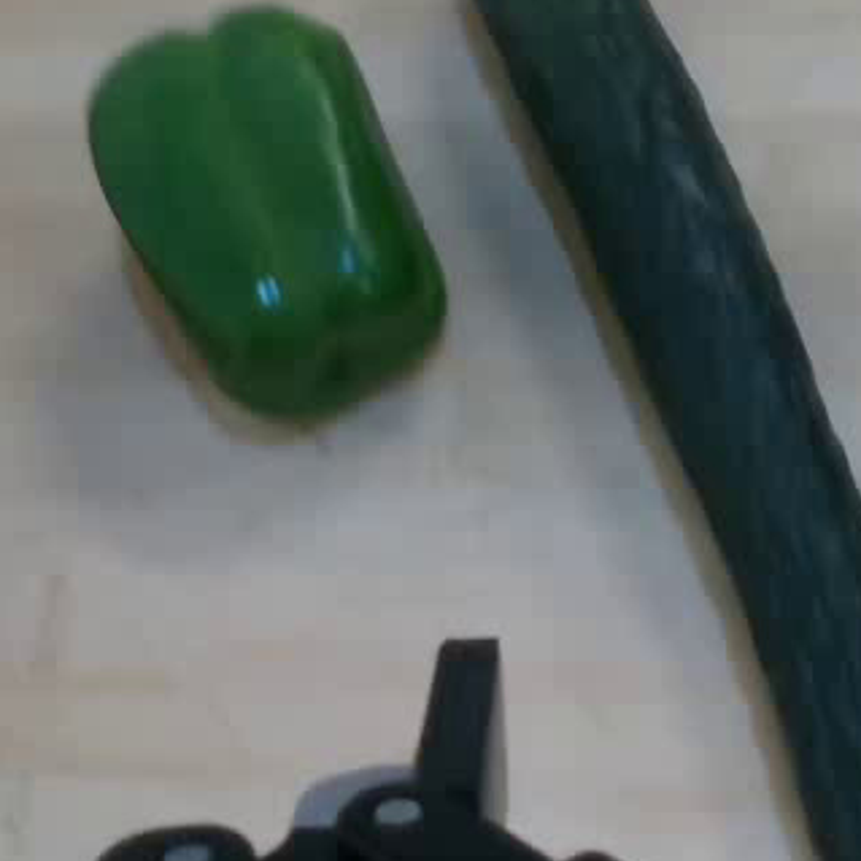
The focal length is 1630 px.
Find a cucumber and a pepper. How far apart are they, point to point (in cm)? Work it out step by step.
Cucumber: at (603, 85), depth ≈ 37.5 cm
Pepper: at (249, 179), depth ≈ 36.3 cm
Difference across the image ≈ 8.2 cm
Depth difference = 37.5 - 36.3 = 1.2 cm
Distance = √(difference across the image² + depth difference²) = √(8.2² + 1.2²) = 8.3 cm
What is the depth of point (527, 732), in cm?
38.1
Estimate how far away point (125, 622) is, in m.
0.402
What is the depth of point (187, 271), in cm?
36.3
